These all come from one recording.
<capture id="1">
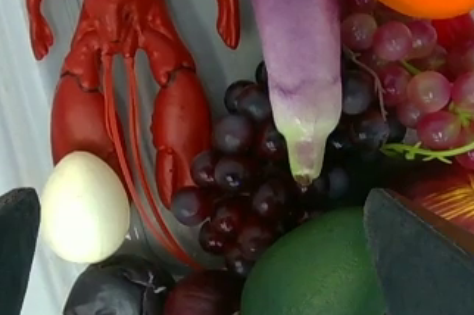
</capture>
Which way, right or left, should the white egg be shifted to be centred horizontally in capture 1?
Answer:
Right.
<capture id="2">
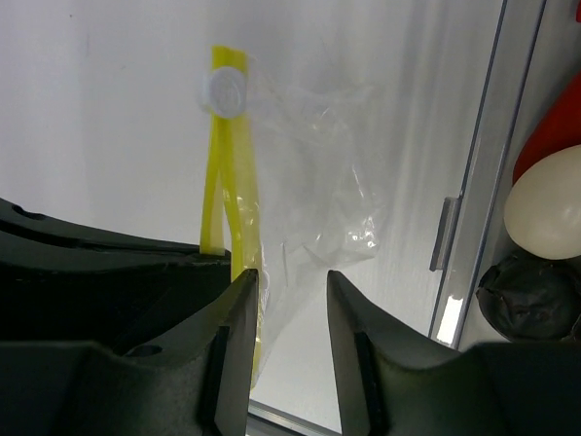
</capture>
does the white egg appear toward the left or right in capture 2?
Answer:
Right.
